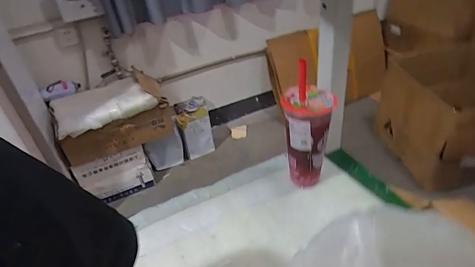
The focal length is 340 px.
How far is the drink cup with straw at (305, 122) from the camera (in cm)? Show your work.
Opposite edges: (300, 58), (306, 186)
Actual size ~ 22.6 cm
Size in pixels = sqrt((306 - 300)**2 + (186 - 58)**2) = 128 px
Distance from the camera = focal length * actual size / size in pixels = 340 * 22.6 / 128 = 60.0 cm
